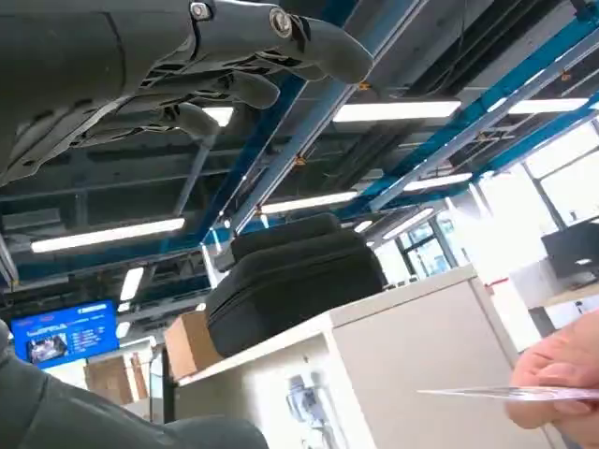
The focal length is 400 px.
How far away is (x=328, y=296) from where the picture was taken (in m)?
0.526

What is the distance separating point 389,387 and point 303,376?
457 millimetres

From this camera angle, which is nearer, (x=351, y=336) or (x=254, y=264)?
(x=351, y=336)

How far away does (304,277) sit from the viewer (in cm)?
52.7

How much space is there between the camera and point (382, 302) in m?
0.403

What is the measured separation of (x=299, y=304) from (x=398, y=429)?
19.4cm

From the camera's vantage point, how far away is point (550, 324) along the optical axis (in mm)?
2160

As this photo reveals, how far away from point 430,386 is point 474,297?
114 millimetres

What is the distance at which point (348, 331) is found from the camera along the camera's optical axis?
38.1 cm

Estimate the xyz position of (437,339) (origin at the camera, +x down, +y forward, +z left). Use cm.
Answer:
(11.5, 41.1, -13.7)

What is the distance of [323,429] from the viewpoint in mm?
754

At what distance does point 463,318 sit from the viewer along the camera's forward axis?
0.432 metres

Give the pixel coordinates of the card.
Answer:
[535, 393]

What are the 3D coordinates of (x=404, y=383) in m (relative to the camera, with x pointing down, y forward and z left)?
(0.149, 0.381, -0.098)

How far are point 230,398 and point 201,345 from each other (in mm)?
443

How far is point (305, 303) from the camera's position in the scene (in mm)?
514
